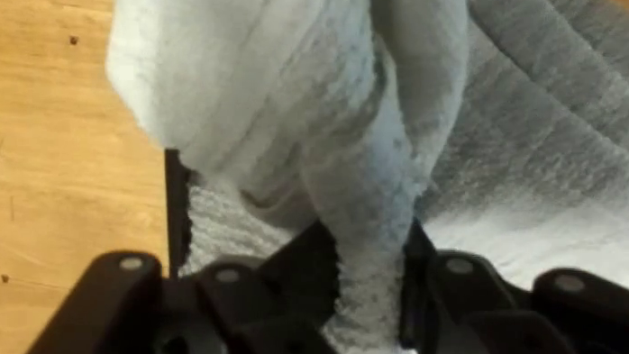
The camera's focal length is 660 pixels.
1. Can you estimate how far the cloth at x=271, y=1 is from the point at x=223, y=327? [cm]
7.1
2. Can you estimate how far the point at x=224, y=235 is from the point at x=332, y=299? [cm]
5.6
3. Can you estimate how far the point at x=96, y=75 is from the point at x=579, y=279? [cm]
25.8
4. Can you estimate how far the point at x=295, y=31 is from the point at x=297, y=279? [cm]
5.2
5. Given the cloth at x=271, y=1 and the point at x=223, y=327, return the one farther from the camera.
cloth at x=271, y=1
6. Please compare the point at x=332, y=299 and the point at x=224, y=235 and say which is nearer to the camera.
point at x=332, y=299
